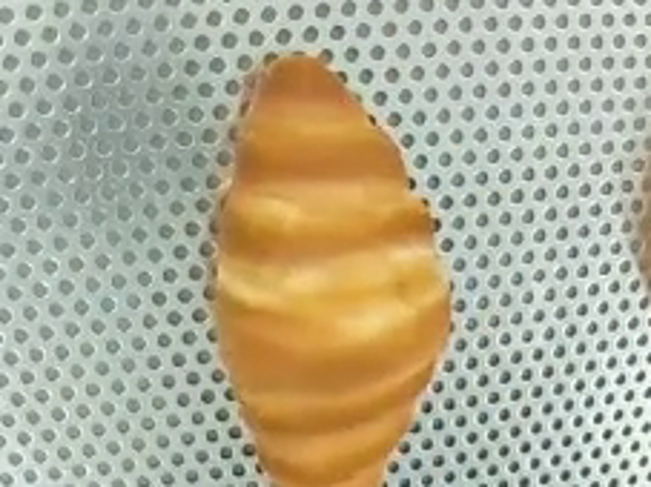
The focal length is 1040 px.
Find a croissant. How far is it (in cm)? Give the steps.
Location: (334, 307)
Opposite edges: (216, 318), (438, 262)
Size in pixels = √((438 − 216)² + (318 − 262)²) = 229 px
Real size ≈ 6.5 cm
Depth = focal length × real size ÷ size in pixels = 1040 × 6.5 ÷ 229 = 29.5 cm
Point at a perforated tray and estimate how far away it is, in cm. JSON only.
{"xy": [35, 21], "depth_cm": 28.7}
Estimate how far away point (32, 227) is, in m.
0.306
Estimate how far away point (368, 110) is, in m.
0.310
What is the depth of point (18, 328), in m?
0.316
